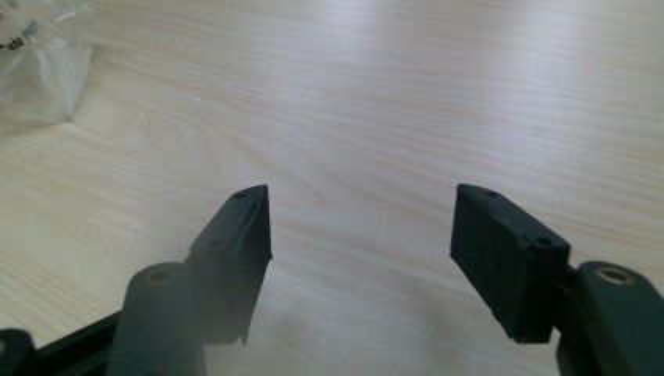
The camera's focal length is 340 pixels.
**I'd like the distance from the camera to the plastic wrap at column 39, row 63. (in inches) Round it.**
8

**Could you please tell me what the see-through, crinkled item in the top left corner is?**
A clear plastic bag or wrapper

**Assess if pixel column 418, row 318 is at a larger distance from the camera than pixel column 223, row 281. (Y/N)**
Y

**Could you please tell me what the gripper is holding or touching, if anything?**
Nothing at all

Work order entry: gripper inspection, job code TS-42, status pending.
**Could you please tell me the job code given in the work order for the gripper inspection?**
The job code for the gripper inspection is TS-42.

**Where along the depth axis is pixel column 407, row 122, counting from the camera? (in inches) Round it.**
7

**the depth at pixel column 171, row 354? (in inches) Round it.**
2

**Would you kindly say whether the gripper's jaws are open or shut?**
The gripper's jaws are open, with a wide gap between them.

